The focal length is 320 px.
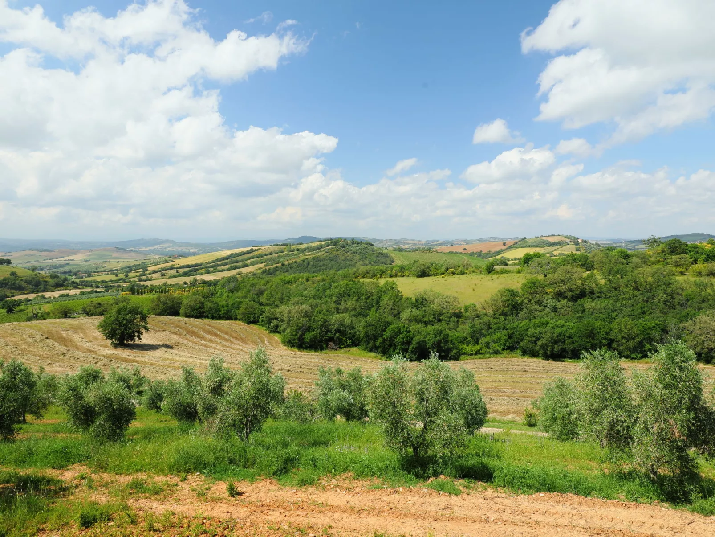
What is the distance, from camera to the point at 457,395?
23797 millimetres

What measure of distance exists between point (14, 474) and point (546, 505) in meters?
20.8

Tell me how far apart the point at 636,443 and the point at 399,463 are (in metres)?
10.3

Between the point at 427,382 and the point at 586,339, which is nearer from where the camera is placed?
the point at 427,382

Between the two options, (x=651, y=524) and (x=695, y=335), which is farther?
(x=695, y=335)

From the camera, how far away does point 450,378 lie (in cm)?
1564

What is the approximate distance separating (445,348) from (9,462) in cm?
6529

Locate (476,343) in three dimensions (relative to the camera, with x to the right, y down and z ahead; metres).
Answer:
(27.14, 17.04, 73.88)

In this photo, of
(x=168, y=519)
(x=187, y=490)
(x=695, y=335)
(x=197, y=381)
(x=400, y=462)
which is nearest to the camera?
(x=168, y=519)

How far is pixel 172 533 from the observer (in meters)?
10.1

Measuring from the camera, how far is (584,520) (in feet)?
39.6

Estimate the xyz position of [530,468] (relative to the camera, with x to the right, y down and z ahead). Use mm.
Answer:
(8195, 9471, 15359)

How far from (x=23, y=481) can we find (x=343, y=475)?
12320 mm

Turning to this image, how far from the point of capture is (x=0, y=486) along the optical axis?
38.6ft

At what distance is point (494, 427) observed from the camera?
104 feet

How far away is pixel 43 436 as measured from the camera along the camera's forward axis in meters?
18.8

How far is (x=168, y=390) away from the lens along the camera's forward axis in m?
24.5

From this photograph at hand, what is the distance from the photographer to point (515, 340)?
231 ft

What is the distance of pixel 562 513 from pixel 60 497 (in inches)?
731

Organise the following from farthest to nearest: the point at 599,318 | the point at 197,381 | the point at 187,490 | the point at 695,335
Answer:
the point at 599,318 → the point at 695,335 → the point at 197,381 → the point at 187,490

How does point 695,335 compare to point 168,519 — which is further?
point 695,335

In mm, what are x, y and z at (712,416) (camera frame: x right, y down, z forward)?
(15059, 6250, 13750)

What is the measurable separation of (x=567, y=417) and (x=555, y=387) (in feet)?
13.6
